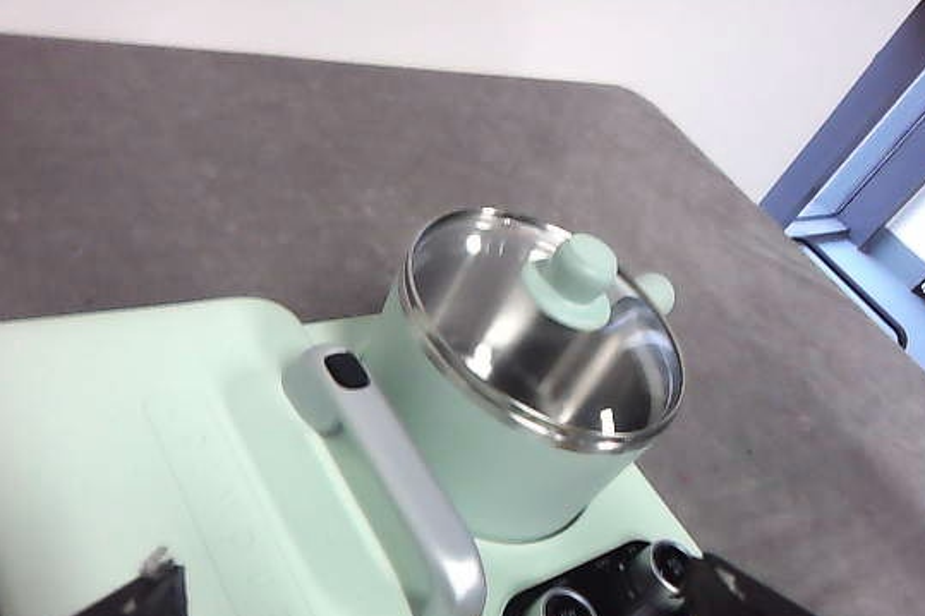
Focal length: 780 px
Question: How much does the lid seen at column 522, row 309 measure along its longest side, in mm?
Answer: about 155 mm

